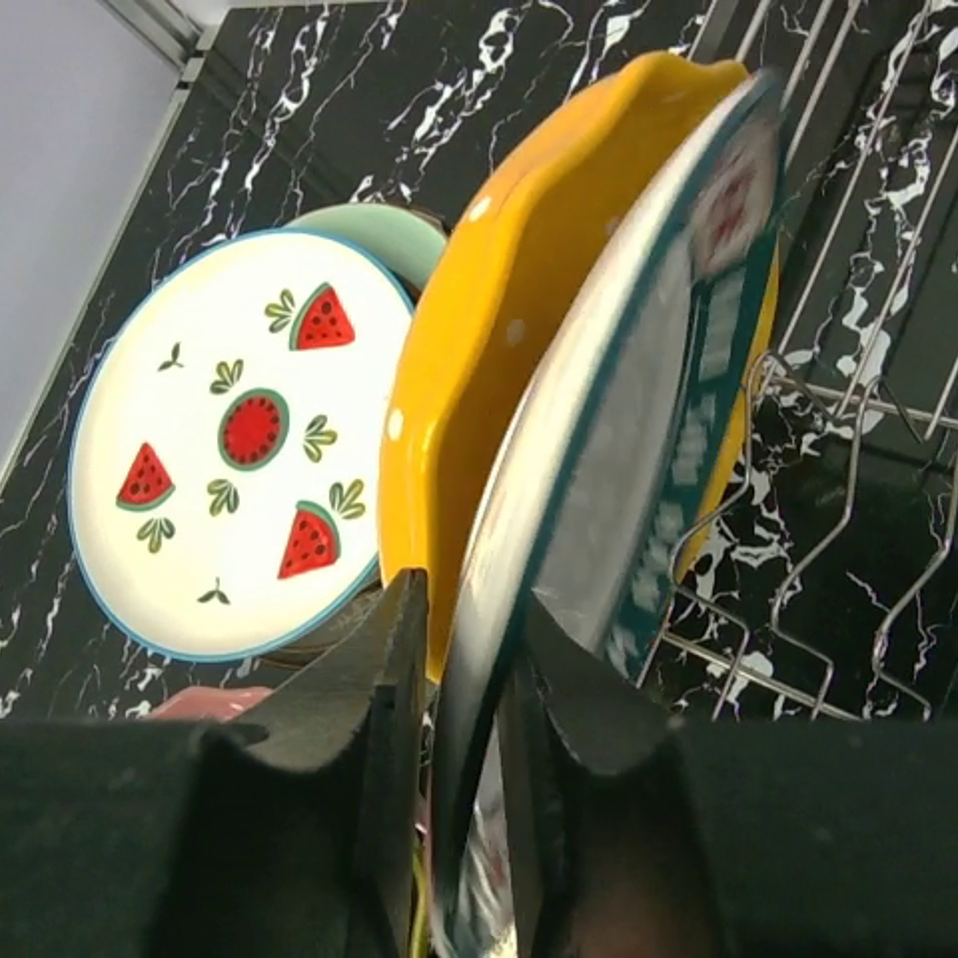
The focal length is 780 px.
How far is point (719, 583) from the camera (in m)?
0.318
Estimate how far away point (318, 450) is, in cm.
34.9
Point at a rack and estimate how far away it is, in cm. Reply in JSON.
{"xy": [939, 420], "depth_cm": 26.6}
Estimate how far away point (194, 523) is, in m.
0.369
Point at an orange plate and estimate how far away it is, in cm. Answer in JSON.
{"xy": [489, 360], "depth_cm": 15.3}
